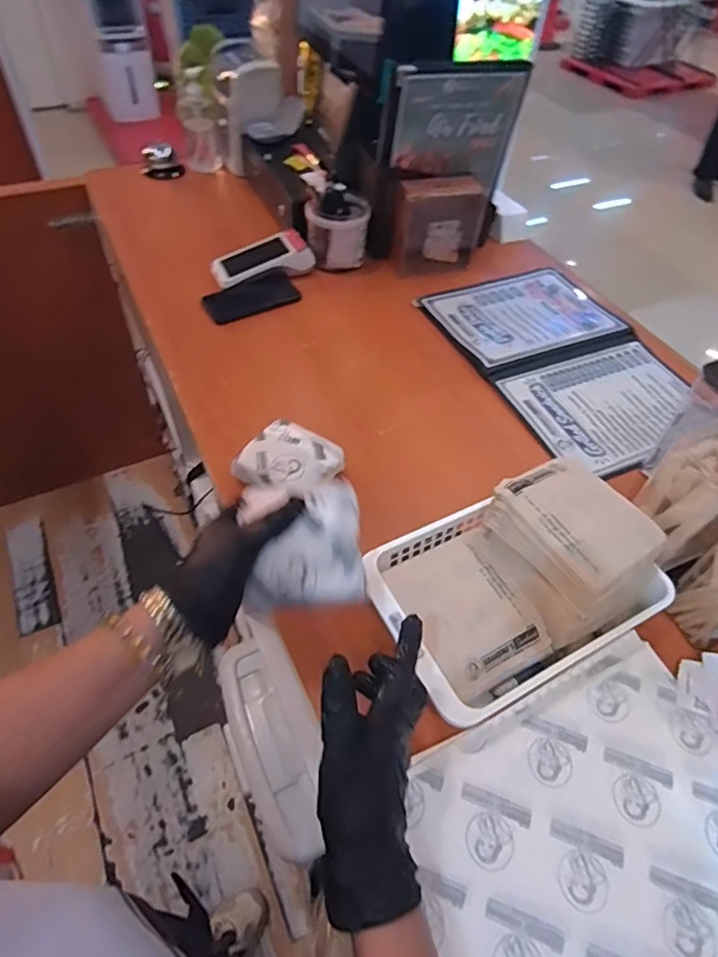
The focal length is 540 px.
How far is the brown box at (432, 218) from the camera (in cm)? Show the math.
Opposite edges: (393, 221), (483, 221)
Physical size across the view: about 16.9 cm
Size in pixels = 483 - 393 = 90 px
Depth = focal length * physical size / size in pixels = 540 * 16.9 / 90 = 101.4 cm
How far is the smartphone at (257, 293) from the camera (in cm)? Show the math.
Opposite edges: (205, 311), (293, 283)
Physical size across the view: about 16.2 cm
Size in pixels = sqrt((293 - 205)^2 + (311 - 283)^2) = 92 px
Depth = focal length * physical size / size in pixels = 540 * 16.2 / 92 = 95.1 cm
